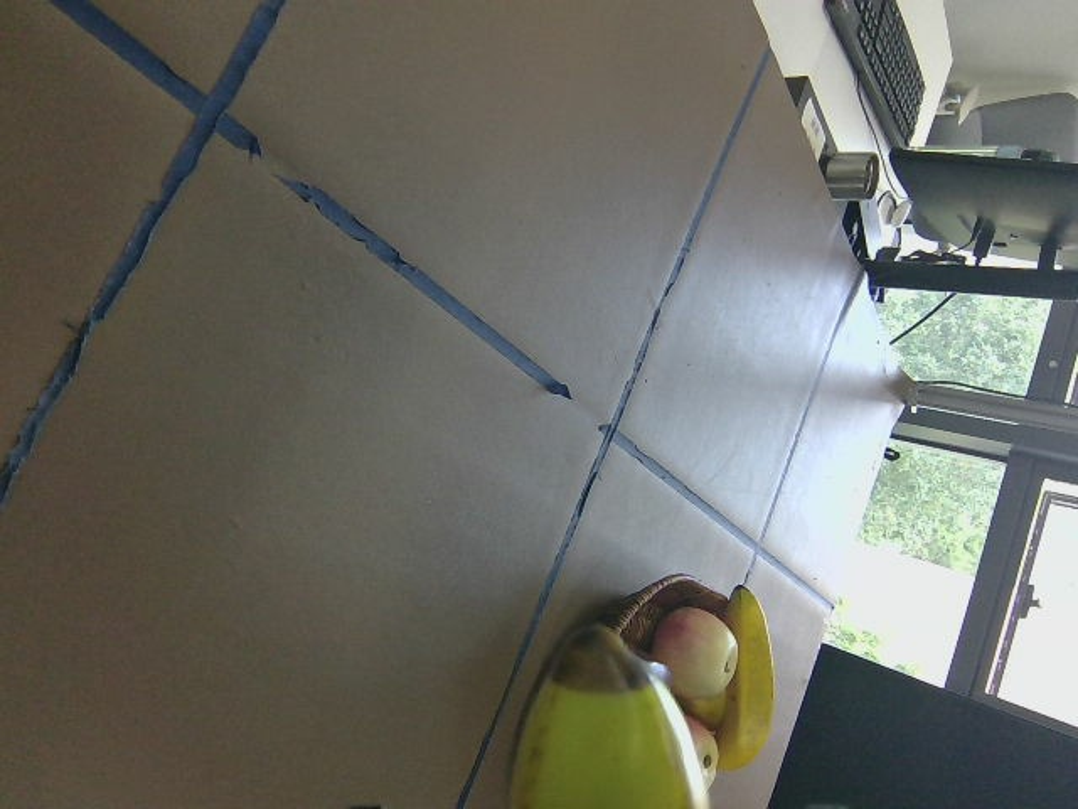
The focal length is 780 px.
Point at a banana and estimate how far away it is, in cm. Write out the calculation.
Pixel: (750, 691)
Opposite edges: (744, 765), (751, 593)
Size in pixels = √((751 - 744)² + (765 - 593)²) = 172 px
True size ≈ 16.5 cm
Distance from the camera = focal length · true size / size in pixels = 780 · 16.5 / 172 = 74.8 cm
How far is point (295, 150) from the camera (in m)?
0.379
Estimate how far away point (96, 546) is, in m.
0.343
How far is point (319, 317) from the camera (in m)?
0.407
